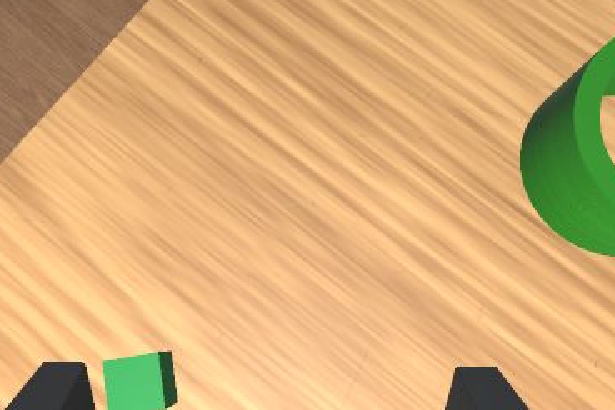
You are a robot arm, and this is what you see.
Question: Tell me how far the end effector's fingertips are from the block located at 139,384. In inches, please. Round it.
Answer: about 5 inches

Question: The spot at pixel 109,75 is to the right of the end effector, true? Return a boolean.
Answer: false

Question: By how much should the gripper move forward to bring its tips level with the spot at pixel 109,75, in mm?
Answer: about 201 millimeters

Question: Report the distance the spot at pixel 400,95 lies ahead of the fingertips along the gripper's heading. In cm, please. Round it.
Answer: about 19 centimeters

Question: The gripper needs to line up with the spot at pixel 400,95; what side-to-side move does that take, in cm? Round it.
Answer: right 7 centimeters

